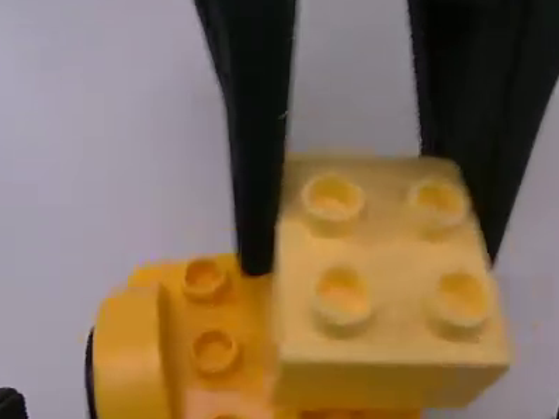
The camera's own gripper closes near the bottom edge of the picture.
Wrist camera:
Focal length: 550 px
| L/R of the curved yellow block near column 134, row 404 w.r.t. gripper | left |
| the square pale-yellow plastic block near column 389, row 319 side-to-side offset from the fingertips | 1.3 centimeters right |
